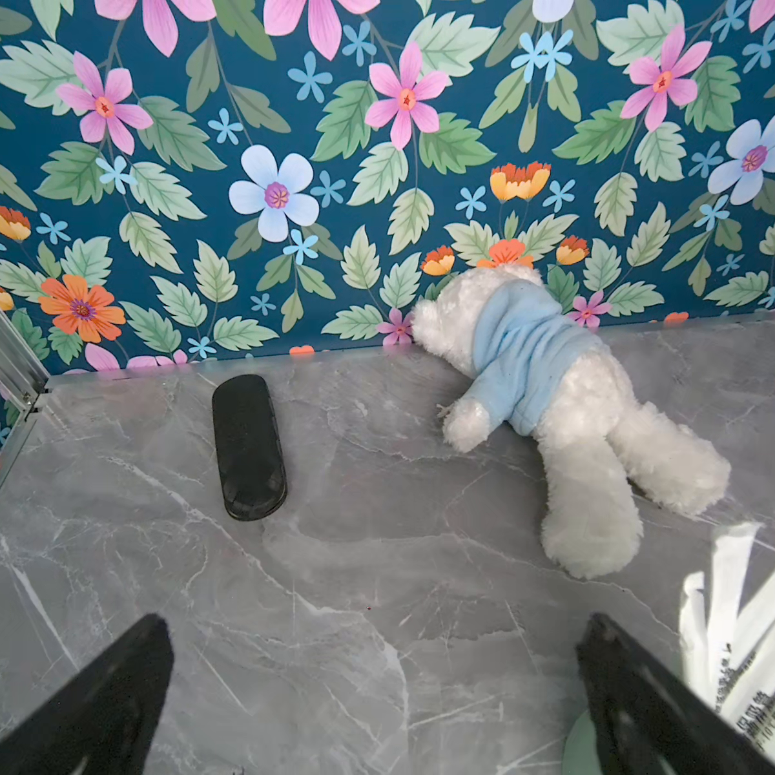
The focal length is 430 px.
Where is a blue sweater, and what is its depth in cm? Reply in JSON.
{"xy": [529, 343], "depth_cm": 39.1}
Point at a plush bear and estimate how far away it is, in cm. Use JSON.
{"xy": [551, 383], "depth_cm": 37.4}
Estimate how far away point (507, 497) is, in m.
0.41
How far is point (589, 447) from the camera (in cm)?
36.1
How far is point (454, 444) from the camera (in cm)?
40.7
